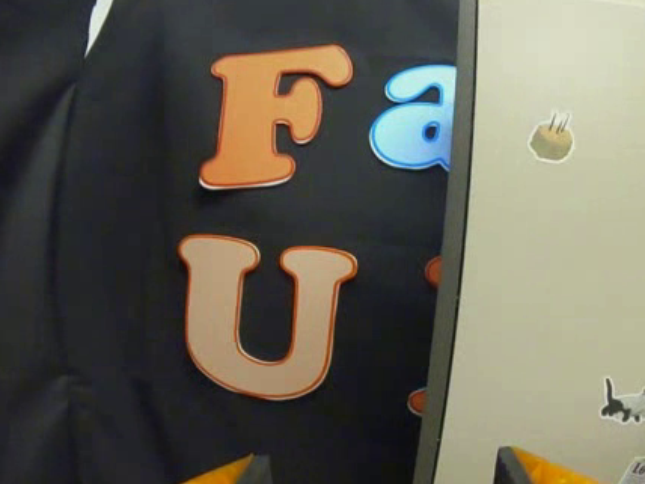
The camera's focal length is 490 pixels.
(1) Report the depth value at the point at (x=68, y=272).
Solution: 81.5 cm
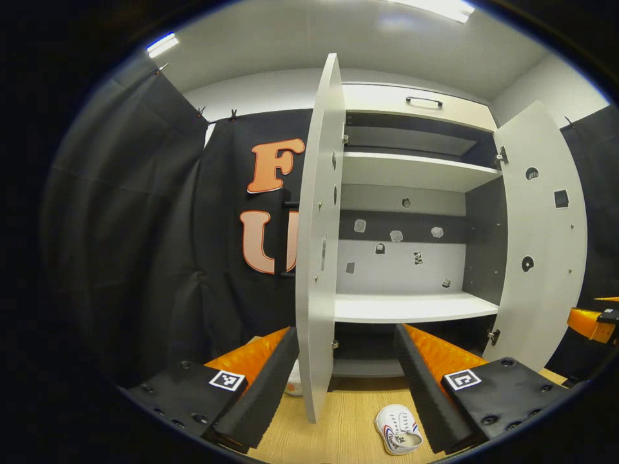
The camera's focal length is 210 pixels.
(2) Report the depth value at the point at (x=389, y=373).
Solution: 38.5 cm
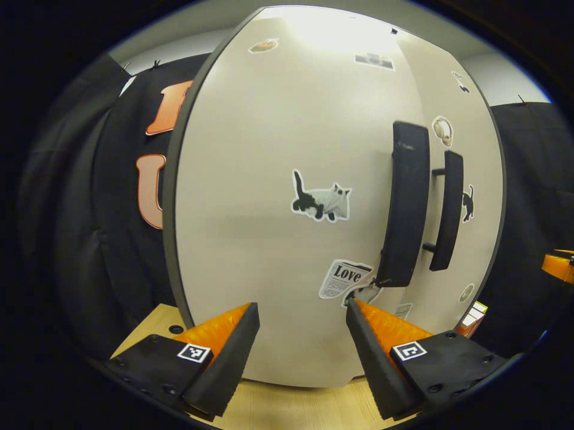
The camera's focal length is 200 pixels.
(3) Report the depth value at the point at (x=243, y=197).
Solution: 17.7 cm
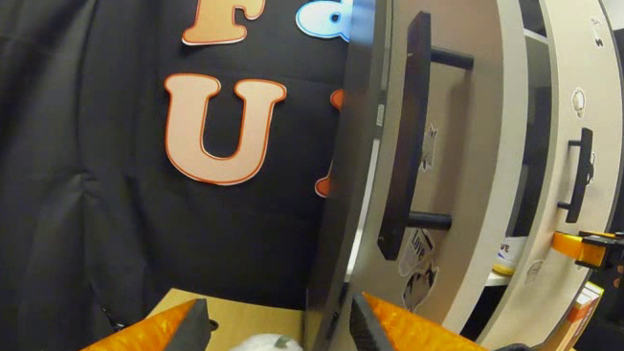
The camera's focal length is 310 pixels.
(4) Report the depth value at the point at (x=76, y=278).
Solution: 62.4 cm
